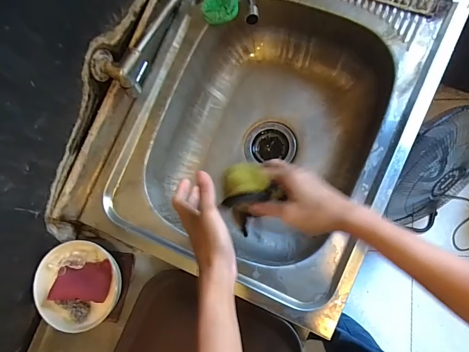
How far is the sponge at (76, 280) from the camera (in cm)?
57.4
